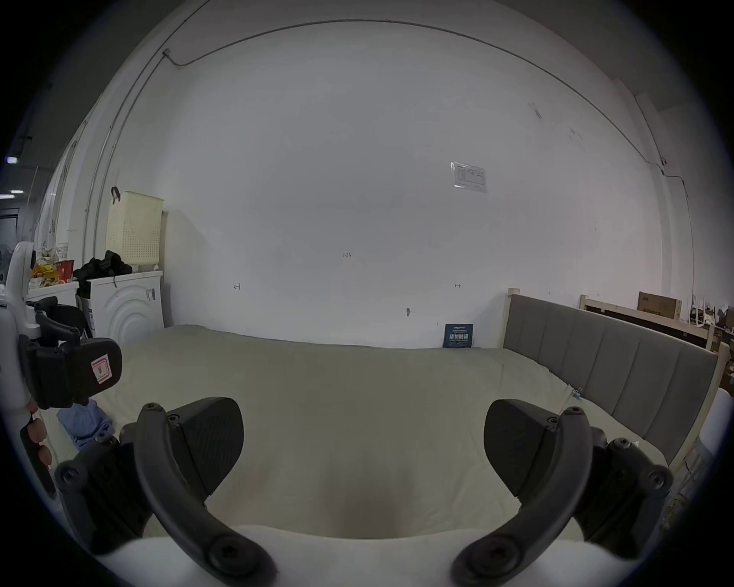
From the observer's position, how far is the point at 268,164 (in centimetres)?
103.8

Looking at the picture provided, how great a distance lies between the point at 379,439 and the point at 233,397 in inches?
17.35

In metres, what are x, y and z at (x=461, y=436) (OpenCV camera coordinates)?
(0.236, 0.357, 0.436)

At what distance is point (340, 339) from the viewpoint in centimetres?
115.1

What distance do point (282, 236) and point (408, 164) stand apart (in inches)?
31.16

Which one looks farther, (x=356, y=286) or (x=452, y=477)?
(x=356, y=286)

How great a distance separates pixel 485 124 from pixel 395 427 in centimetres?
168.7

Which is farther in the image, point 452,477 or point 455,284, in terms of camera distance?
point 455,284

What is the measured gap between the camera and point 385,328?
3.759ft

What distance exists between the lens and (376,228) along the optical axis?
42.87 inches

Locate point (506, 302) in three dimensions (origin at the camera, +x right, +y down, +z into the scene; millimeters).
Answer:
(812, 51, 1098)

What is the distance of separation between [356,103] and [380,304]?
1.23 metres

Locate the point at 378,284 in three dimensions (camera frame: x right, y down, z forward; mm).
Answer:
(58, -52, 1121)

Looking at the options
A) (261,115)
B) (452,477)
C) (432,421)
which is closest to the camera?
(452,477)

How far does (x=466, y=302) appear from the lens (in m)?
1.13

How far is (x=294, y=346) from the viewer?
1.02 meters

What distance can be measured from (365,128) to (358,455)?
1445 millimetres

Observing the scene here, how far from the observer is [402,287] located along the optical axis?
3.684 feet

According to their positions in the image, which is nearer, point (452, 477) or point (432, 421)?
point (452, 477)

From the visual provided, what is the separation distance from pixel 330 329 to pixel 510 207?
1289 millimetres

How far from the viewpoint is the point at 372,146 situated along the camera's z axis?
1031 millimetres

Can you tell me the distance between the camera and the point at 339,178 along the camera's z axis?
105.5cm

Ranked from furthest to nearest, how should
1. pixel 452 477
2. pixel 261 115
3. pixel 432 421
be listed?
pixel 261 115 > pixel 432 421 > pixel 452 477
